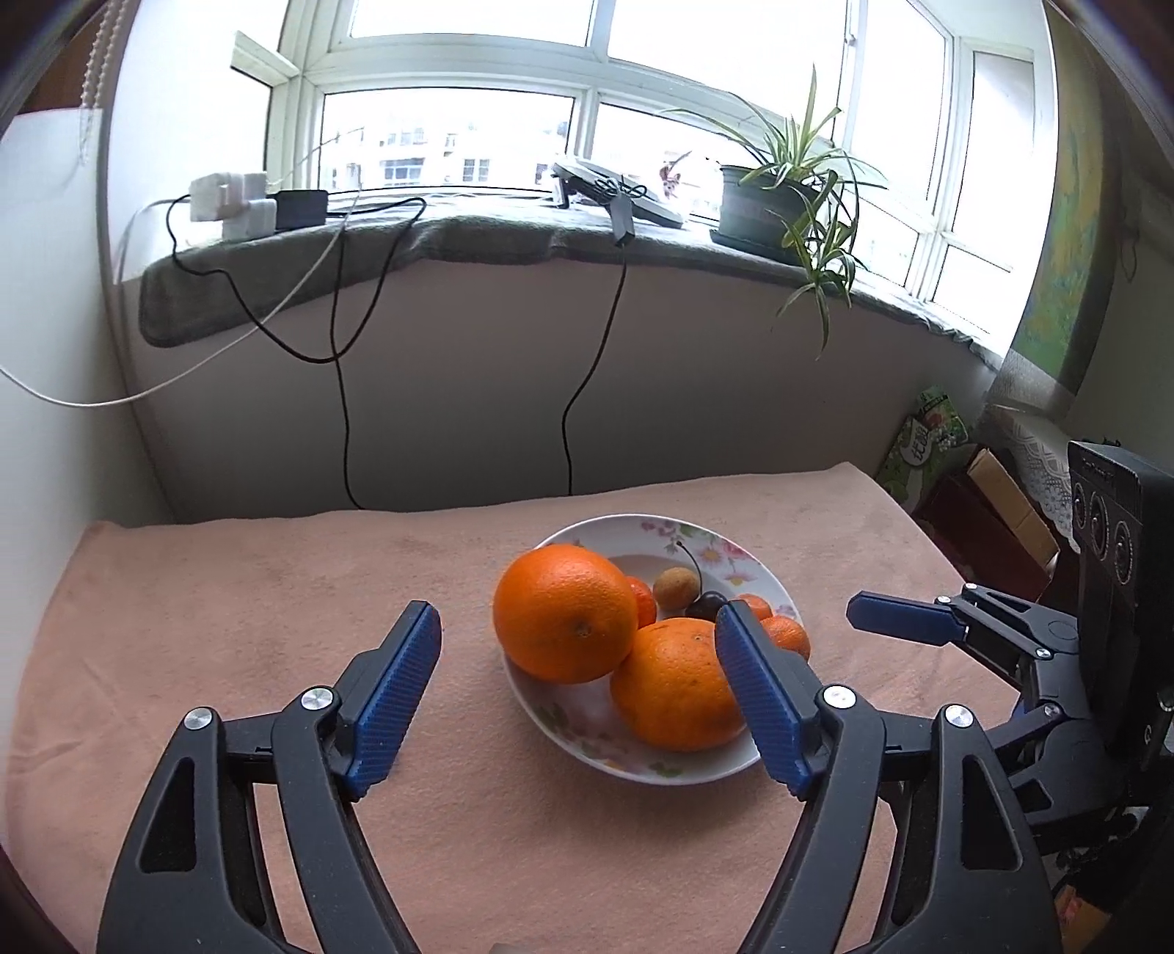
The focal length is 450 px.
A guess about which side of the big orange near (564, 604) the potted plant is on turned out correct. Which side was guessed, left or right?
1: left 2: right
2

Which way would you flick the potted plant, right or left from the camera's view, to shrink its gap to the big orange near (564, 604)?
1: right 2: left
2

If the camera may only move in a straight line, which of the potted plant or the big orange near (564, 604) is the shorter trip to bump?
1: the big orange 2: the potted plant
1

